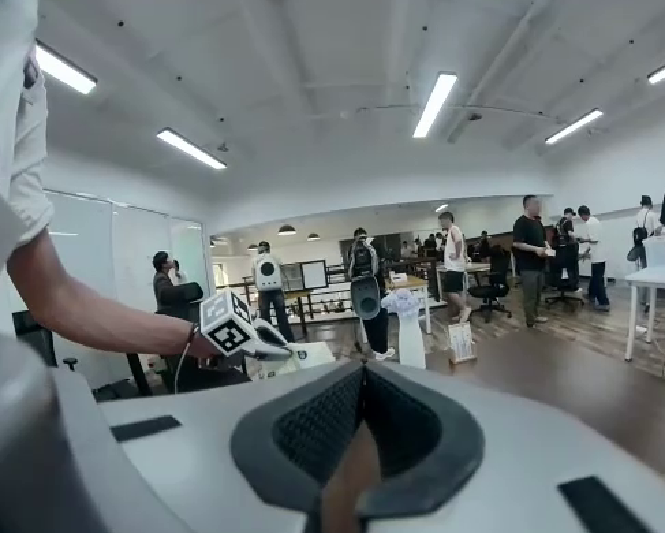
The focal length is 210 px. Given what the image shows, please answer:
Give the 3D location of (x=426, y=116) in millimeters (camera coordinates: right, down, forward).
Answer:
(1089, -1846, 2012)

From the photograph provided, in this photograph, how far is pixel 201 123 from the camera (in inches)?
109.29

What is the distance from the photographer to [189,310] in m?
1.527

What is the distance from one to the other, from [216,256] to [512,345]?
5821mm

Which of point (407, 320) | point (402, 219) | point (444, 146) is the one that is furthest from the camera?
point (402, 219)

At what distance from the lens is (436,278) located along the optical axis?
376.1 cm

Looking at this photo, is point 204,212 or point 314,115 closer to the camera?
point 314,115

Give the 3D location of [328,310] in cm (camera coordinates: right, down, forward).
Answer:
(-10.2, 97.3, 452.1)

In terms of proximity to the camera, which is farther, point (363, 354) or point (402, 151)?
point (402, 151)

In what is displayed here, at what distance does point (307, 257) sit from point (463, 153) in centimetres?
432.2

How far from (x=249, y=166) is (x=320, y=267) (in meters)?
2.833

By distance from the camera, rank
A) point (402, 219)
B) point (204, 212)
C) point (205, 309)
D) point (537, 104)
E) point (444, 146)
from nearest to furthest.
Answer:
point (205, 309) → point (537, 104) → point (444, 146) → point (204, 212) → point (402, 219)

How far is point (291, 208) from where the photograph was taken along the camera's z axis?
400.2 centimetres

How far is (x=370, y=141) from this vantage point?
370.4cm

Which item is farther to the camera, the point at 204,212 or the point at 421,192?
the point at 204,212

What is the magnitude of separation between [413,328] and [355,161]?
3848mm

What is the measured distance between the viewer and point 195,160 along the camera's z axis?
12.075 feet

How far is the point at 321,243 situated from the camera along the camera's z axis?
204.27 inches

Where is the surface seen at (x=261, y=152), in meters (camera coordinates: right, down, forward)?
(-1.571, -2.394, 4.059)

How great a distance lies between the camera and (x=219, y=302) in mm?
336

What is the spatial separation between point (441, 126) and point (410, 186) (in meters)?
1.358

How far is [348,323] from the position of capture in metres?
3.771

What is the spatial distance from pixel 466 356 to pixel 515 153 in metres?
5.261
